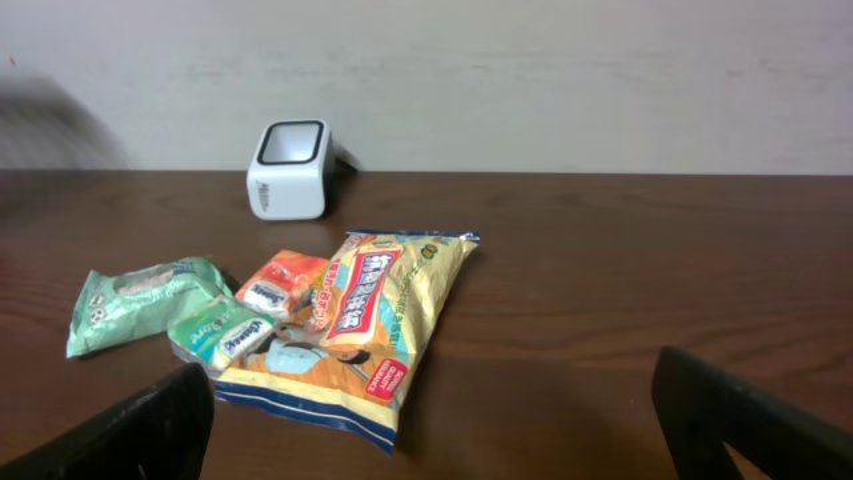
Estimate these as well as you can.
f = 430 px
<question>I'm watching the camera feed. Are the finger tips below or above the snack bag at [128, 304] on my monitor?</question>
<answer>In the image, the finger tips are below the snack bag at [128, 304].</answer>
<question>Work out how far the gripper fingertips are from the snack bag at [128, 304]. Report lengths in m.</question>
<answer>Close to 0.333 meters.</answer>
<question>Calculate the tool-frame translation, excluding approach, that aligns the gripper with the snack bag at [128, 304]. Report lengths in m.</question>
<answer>Shift 0.231 meters left and 0.115 meters down.</answer>
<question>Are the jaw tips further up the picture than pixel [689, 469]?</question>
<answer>Yes.</answer>
